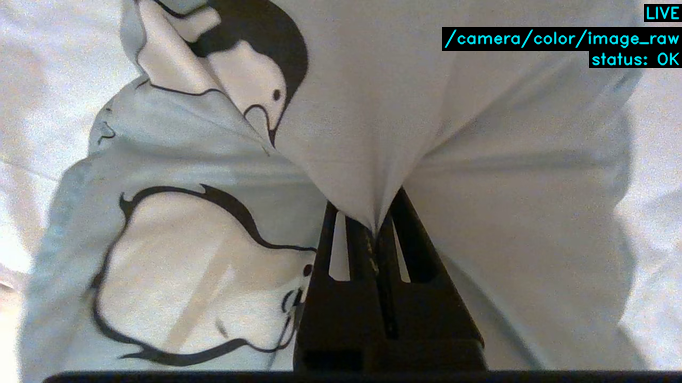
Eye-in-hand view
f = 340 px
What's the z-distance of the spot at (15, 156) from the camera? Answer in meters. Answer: 0.35
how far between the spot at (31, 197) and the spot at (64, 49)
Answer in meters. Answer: 0.15
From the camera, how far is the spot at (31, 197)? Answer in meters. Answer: 0.35
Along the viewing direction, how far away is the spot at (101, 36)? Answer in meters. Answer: 0.34
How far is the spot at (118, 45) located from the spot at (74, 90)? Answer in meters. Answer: 0.06
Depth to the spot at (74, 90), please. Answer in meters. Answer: 0.34
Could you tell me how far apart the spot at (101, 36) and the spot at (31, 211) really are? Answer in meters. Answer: 0.19
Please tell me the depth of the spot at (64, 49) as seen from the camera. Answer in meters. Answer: 0.34
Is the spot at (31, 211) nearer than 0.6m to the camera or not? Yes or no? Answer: yes
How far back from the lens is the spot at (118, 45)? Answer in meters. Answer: 0.34
